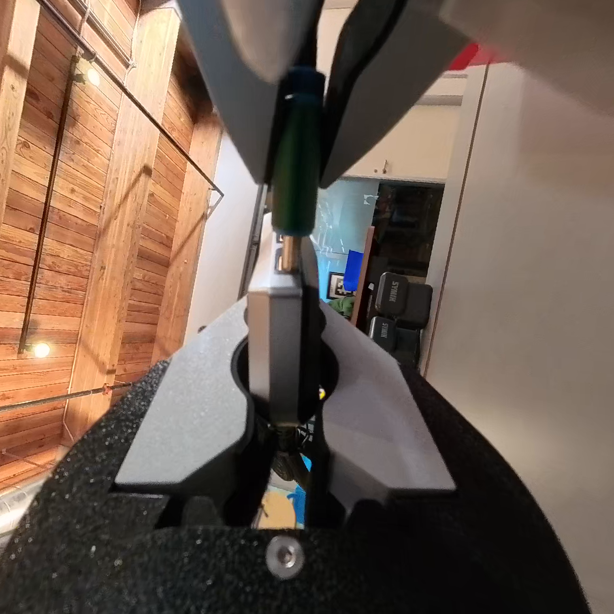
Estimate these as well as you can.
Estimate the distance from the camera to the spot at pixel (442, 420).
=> 0.08 m.
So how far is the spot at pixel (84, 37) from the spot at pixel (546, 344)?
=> 3.91 m.
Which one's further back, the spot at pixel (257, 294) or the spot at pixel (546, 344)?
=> The spot at pixel (546, 344).
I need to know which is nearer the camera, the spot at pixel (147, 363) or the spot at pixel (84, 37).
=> The spot at pixel (84, 37).
